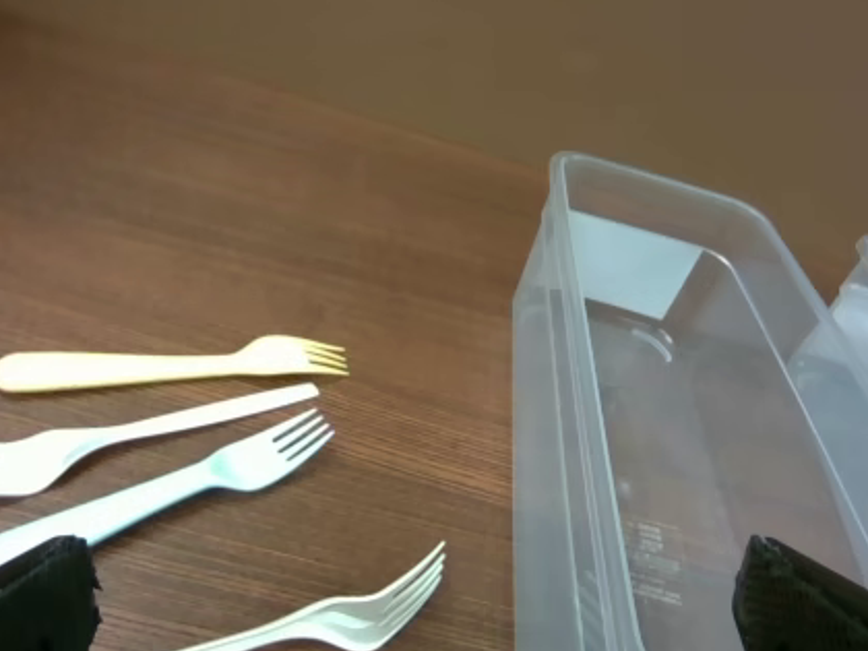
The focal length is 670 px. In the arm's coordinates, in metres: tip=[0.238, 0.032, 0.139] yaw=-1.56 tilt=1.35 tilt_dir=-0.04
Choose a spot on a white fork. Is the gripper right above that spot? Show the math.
White fork: at (249, 463)
Where the gripper would land: below the picture
Error right in the picture ≈ -0.037 m
Error up in the picture ≈ 0.133 m
Picture right, in the arm's axes = (cos(yaw), sin(yaw)) = (cos(-1.56), sin(-1.56)) = (0.011, -1.000)
Picture up, in the arm's axes = (-sin(yaw), cos(yaw)) = (1.000, 0.011)
Move = error right × picture right + error up × picture up = -0.037 × (0.011, -1.000) + 0.133 × (1.000, 0.011) = (0.133, 0.038) m
Goal = tip + move = (0.238, 0.032) + (0.133, 0.038) = (0.371, 0.070) m
Length of the move = √(0.133² + 0.038²) = 0.138 m
Lined up (within 0.02 m)? 0.138 ≥ 0.02, so no
